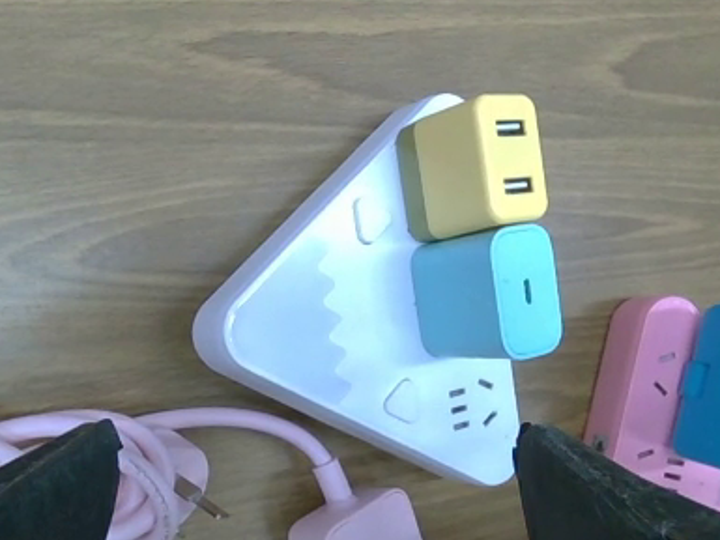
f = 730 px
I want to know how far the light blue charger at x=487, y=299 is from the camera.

about 23.2 cm

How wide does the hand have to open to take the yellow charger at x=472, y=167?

about 4.8 cm

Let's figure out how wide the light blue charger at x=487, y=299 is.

about 4.7 cm

